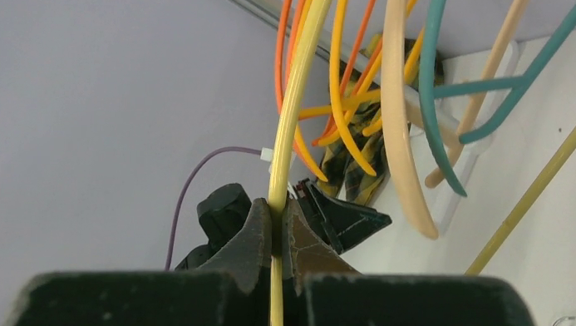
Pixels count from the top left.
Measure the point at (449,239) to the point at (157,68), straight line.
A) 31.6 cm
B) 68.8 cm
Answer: B) 68.8 cm
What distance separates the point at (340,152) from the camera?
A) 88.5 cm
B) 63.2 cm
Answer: A) 88.5 cm
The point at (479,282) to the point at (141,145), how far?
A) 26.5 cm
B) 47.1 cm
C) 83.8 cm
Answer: C) 83.8 cm
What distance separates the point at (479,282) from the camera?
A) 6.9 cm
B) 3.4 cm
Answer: B) 3.4 cm
